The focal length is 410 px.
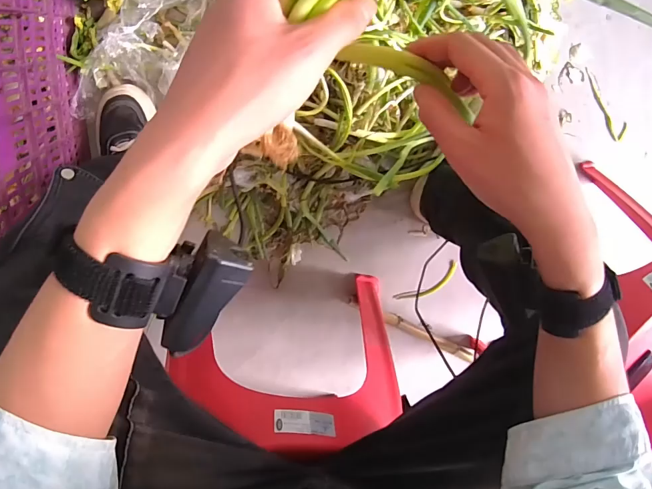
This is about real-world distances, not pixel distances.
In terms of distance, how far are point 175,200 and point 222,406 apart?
36.6 cm

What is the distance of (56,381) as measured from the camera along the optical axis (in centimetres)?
16.1

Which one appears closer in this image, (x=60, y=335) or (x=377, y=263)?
(x=60, y=335)

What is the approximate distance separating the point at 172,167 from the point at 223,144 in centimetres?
2.5

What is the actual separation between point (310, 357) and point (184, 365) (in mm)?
425

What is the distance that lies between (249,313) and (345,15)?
742 mm

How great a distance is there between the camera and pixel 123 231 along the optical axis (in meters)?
0.17

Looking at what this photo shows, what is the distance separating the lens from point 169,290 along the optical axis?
206mm

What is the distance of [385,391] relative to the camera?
1.932ft

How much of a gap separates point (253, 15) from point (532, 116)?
0.513 feet

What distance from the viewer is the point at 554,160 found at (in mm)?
210

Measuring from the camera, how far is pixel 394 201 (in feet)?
2.65

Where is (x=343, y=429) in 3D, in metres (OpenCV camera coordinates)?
(0.025, 0.224, 0.468)

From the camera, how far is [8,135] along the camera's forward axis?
391mm

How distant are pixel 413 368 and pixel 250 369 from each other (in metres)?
0.38

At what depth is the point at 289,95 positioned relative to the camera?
0.604 ft

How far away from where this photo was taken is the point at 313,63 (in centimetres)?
18.4

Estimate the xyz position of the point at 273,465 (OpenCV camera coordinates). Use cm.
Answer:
(-4.8, 22.0, 36.7)

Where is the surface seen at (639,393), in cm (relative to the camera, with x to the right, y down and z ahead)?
(55.9, 22.3, 52.6)
